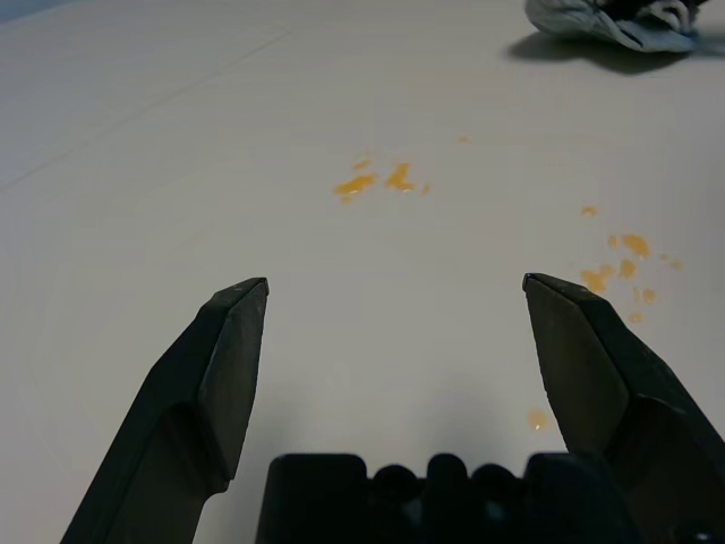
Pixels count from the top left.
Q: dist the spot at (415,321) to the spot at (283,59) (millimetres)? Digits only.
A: 424
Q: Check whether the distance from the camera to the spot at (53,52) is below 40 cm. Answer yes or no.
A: No.
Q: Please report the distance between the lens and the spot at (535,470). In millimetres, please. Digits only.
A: 61
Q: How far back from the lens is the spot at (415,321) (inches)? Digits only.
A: 9.1
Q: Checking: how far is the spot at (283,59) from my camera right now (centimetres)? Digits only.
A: 52.7
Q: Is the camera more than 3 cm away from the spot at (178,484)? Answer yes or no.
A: Yes.
